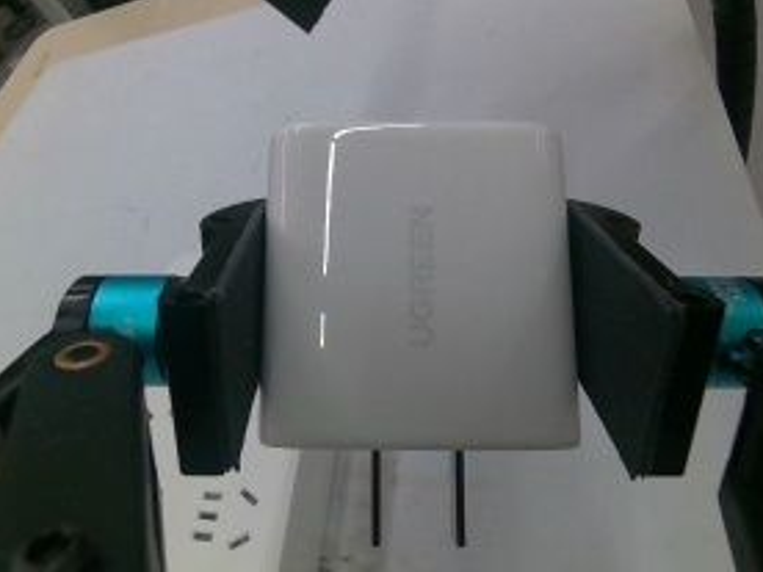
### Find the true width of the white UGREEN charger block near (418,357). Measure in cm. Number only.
4.7

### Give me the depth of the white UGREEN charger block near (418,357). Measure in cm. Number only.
9.0

